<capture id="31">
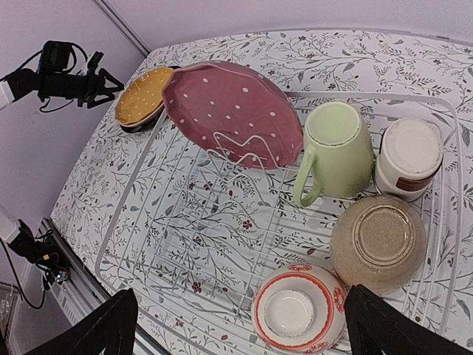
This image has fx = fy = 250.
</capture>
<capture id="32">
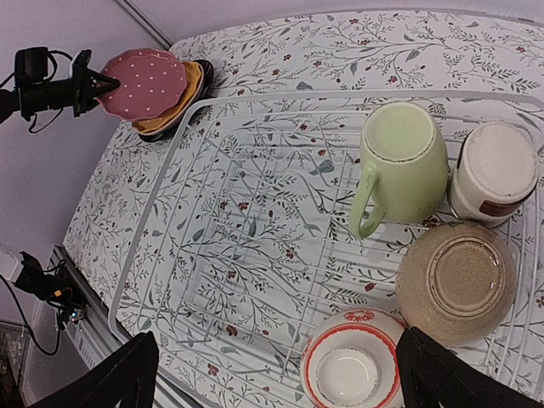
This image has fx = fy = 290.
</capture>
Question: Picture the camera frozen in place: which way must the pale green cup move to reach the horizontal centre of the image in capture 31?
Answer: left

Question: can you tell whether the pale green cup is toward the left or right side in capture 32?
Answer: right

